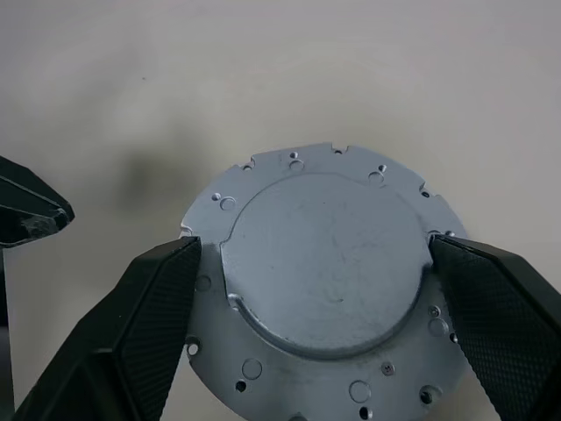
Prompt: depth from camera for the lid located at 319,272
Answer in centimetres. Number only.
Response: 9.1

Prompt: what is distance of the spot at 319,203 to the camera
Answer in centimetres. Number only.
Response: 10.2

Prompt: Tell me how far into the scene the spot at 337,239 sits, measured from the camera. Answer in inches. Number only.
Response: 3.8

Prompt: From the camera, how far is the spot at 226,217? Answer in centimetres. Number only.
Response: 10.5

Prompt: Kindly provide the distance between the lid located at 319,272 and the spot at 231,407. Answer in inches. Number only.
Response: 1.5

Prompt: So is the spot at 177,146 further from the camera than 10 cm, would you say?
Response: yep

